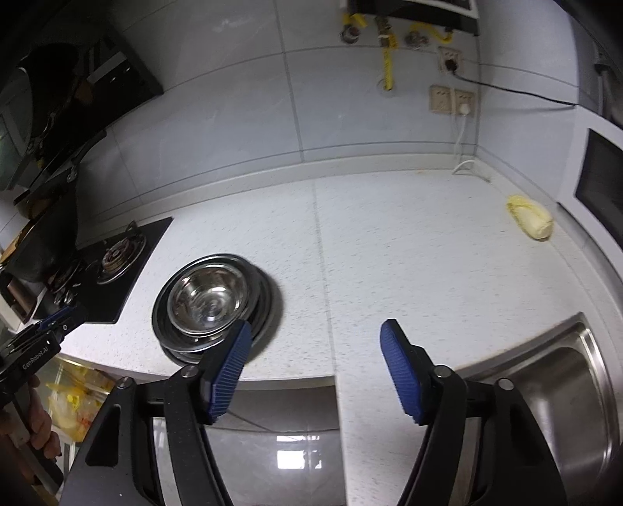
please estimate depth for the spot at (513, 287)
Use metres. It's roughly 0.297 metres from the lens.
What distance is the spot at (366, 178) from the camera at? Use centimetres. Somewhere near 62.9 centimetres.
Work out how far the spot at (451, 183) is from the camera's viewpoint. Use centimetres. Depth: 56.7 centimetres.
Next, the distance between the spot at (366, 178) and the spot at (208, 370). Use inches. About 25.5 inches.
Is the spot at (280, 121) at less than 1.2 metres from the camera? Yes.
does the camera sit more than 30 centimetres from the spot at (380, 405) No.
